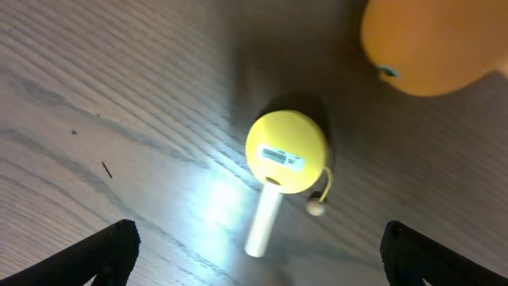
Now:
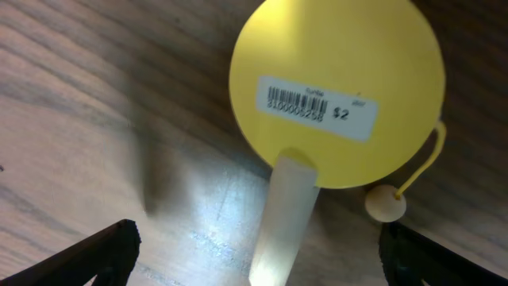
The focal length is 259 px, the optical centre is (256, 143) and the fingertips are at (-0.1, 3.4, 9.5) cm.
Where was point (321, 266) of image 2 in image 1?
[284, 246]
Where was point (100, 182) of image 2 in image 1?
[166, 188]
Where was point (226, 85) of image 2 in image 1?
[245, 146]
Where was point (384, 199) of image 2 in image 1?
[314, 204]
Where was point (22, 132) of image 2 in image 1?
[131, 158]
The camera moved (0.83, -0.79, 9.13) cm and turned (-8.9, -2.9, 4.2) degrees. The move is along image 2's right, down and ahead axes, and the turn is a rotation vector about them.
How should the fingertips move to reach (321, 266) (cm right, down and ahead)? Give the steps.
Match in image 1: (284, 246)
Lens distortion: small
Without the rotation = (284, 246) rotated by (8.9, 2.9, -4.2) degrees = (301, 200)
Disparity in y = 200 − 266 = -66 px
Pixels from centre = 200 − 143 = 57 px
Depth = (focal length × move down − pixels from centre × move ahead) / disparity = (259 × (-0.79) − 57 × 9.13) / (-66) = (-204.61 − 520.41) / (-66) = -725.02 / (-66) = 11.0 cm
Right of the camera = (x − centre x) × depth / focal length = (321 − 256) × 11.0 / 259 = 2.8 cm
Down from the camera = (y − centre y) × depth / focal length = (266 − 143) × 11.0 / 259 = 5.2 cm
From the fingertips = (right, down, depth) − fingertips = (2.8, 5.2, 11.0) − (-0.1, 3.4, 9.5) = (2.9, 1.8, 1.5) cm
Between the fingers? no
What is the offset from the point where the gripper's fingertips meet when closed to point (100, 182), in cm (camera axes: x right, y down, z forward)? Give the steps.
Match in image 1: (166, 188)
Lens distortion: small
Without the rotation = (166, 188) rotated by (8.9, 2.9, -4.2) degrees = (184, 153)
Disparity in x = 184 − 100 = 84 px
Pixels from centre = 184 − 256 = -72 px
Depth = (focal length × move right − pixels from centre × move ahead) / disparity = (259 × 0.83 − (-72) × 9.13) / 84 = (214.97 − (-657.36)) / 84 = 872.33 / 84 = 10.4 cm
Right of the camera = (x − centre x) × depth / focal length = (100 − 256) × 10.4 / 259 = -6.3 cm
Down from the camera = (y − centre y) × depth / focal length = (182 − 143) × 10.4 / 259 = 1.6 cm
From the fingertips = (right, down, depth) − fingertips = (-6.3, 1.6, 10.4) − (-0.1, 3.4, 9.5) = (-6.2, -1.8, 0.9) cm
Between the fingers? no
